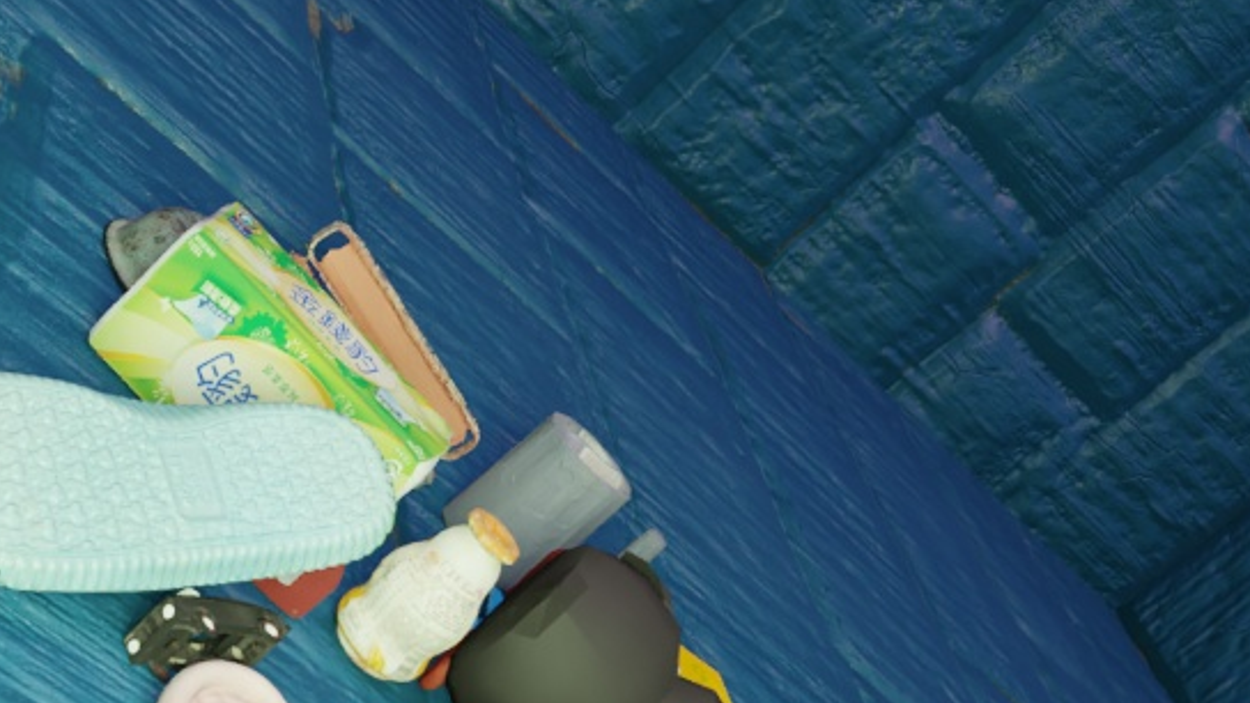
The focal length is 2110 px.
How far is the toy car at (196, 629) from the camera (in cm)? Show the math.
Edge pixels: (124, 647), (289, 623)
Physical span ≈ 8.1 cm
Apparent span = √((289 - 124)² + (647 - 623)²) = 167 px
Distance from the camera = focal length × physical span / apparent span = 2110 × 8.1 / 167 = 102.3 cm
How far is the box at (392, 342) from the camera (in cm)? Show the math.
Edge pixels: (318, 230), (473, 449)
Physical span ≈ 18.1 cm
Apparent span = √((473 - 318)² + (449 - 230)²) = 268 px
Distance from the camera = focal length × physical span / apparent span = 2110 × 18.1 / 268 = 142.5 cm
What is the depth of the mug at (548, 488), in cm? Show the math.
Edge pixels: (500, 581), (625, 475)
Physical span ≈ 11.3 cm
Apparent span = √((625 - 500)² + (581 - 475)²) = 164 px
Distance from the camera = focal length × physical span / apparent span = 2110 × 11.3 / 164 = 145.4 cm
